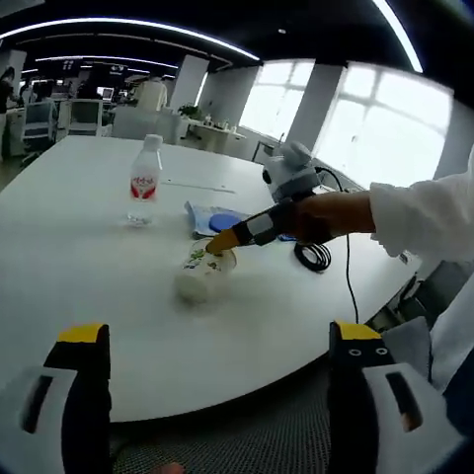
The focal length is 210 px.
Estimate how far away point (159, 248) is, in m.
0.36
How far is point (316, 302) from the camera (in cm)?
36.2
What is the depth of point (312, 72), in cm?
241.3
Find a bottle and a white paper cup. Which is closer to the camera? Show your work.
Bottle: pixel (146, 167), depth ≈ 32.6 cm
White paper cup: pixel (203, 274), depth ≈ 27.2 cm
Compare the depths: 27.2 < 32.6
Closer: white paper cup
